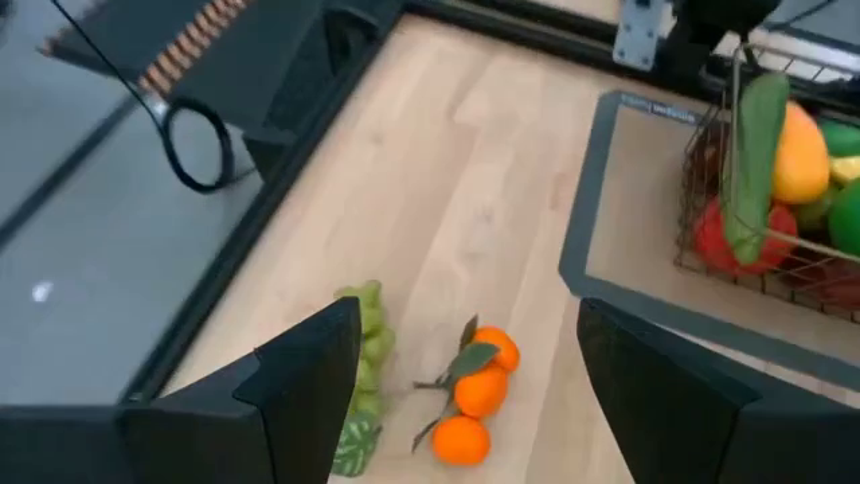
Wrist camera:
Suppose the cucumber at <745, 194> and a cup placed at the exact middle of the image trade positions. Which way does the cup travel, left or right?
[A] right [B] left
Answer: [A] right
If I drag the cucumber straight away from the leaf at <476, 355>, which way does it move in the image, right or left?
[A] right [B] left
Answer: [A] right
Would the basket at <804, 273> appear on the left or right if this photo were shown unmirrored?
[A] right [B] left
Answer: [A] right
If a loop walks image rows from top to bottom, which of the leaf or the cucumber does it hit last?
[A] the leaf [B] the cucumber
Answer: [A] the leaf
